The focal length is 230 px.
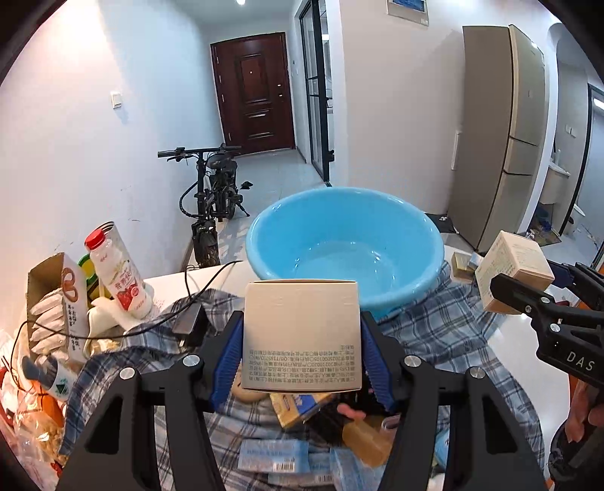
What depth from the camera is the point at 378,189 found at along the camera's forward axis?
155.3 cm

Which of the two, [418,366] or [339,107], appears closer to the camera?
[418,366]

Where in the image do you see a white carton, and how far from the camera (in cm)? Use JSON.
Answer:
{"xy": [301, 336], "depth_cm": 10.1}

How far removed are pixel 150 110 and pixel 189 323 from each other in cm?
152.7

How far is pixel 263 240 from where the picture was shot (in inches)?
14.20

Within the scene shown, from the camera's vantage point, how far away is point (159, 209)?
125.8 centimetres

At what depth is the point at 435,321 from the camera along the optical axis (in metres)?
0.319

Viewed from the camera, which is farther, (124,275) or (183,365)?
(124,275)

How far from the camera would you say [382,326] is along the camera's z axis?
29.8 centimetres

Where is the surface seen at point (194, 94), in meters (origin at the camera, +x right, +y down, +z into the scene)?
(-1.169, -1.764, 1.891)

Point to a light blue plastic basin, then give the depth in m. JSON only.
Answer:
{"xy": [345, 246], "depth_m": 0.484}

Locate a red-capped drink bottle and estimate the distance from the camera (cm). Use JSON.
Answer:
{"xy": [121, 272], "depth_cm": 31.3}

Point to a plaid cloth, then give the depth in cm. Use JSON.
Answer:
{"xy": [446, 329], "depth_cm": 30.9}

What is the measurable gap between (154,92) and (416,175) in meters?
1.996

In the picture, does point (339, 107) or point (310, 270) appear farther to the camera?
point (339, 107)

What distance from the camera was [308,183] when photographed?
2.559 metres

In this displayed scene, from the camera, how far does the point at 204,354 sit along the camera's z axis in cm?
7.6

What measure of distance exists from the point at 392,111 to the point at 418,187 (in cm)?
64.4

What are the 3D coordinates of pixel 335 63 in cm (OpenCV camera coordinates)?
(21.2, -121.1, 108.1)

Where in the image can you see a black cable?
(198, 294)

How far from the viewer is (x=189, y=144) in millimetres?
1815

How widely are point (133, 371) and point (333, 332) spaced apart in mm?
86

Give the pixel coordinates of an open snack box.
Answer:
[57, 302]
